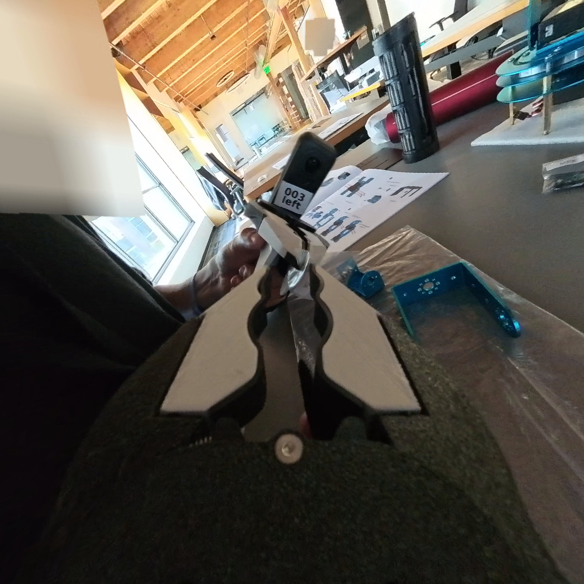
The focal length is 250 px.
Input: depth from camera for the surface at (183, 266)
Output: About 122.5 in.
Input: What distance separates the surface at (13, 278) from the surface at (390, 177)?
Output: About 19.3 in.
Input: Which of the surface at (390, 177) or the surface at (183, 28) is the shorter distance from the camera?
Output: The surface at (390, 177).
Input: What's the z-distance of the surface at (511, 415) from the camera?
Output: About 5.1 in.
